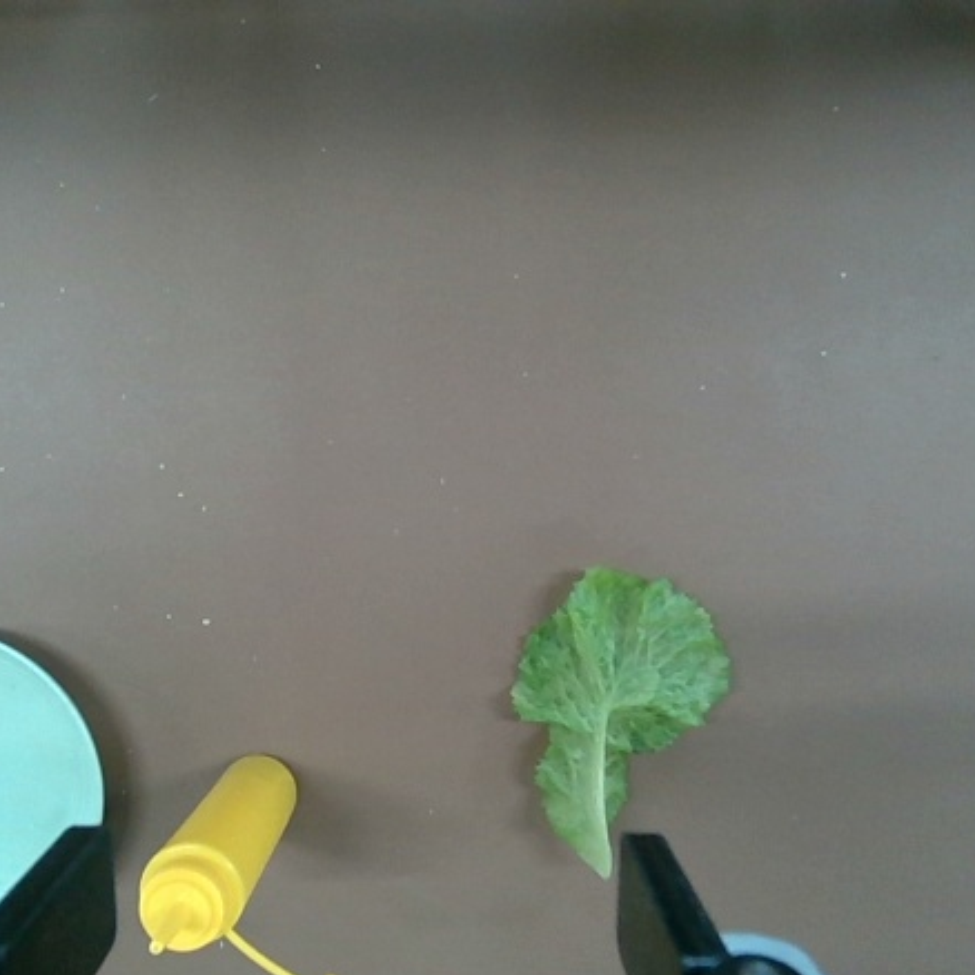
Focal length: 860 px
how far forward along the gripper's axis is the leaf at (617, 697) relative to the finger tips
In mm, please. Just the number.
323
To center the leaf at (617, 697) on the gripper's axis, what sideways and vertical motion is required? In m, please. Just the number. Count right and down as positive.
(0.121, 0.070)
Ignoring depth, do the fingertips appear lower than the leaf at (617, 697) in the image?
yes
